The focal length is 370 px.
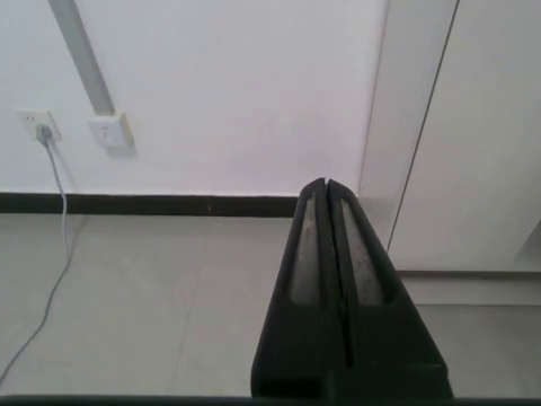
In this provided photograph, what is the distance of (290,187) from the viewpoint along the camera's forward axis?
2.580 feet

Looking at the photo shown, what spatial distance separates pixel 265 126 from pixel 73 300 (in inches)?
19.24

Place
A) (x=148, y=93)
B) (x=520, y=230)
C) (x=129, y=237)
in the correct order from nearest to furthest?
(x=520, y=230) → (x=148, y=93) → (x=129, y=237)

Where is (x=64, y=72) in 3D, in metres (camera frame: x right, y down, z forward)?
(-0.349, -0.222, 0.648)

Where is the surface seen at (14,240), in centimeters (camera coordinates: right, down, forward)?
(-54.8, 8.1, 81.9)

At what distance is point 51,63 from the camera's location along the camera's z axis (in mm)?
640

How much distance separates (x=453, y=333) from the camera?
643 millimetres

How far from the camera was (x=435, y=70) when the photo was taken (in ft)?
1.20

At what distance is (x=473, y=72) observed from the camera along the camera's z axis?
36.6cm

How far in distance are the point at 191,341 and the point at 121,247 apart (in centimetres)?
27.2

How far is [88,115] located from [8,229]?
35.4cm

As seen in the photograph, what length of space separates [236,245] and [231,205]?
8.9 cm

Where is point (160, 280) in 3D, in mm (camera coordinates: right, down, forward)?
(-216, 152, 738)

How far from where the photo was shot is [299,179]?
2.525ft

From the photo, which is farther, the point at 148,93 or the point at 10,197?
the point at 10,197

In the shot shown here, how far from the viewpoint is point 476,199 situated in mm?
485

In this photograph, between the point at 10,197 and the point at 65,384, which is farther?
the point at 10,197

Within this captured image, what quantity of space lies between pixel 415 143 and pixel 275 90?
30.0 cm

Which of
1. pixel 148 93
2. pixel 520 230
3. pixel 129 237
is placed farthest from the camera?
pixel 129 237

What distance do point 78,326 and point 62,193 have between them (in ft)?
0.96

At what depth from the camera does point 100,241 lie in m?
0.81

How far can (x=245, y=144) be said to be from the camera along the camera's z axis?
0.72m
